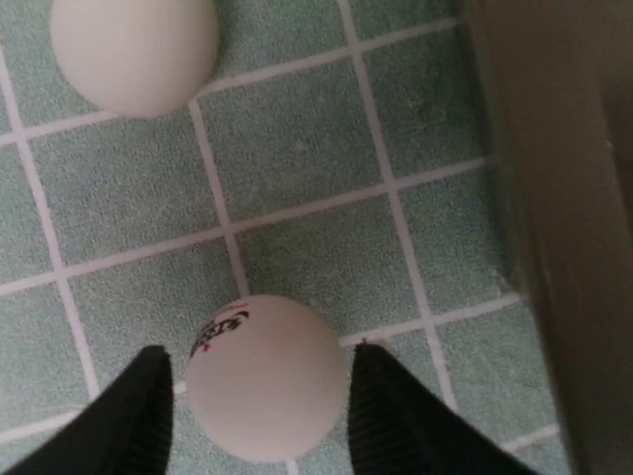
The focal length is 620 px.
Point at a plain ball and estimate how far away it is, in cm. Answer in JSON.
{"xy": [135, 43], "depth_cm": 14.5}
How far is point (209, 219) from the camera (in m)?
0.175
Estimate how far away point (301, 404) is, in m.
0.134
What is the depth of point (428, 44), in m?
0.178
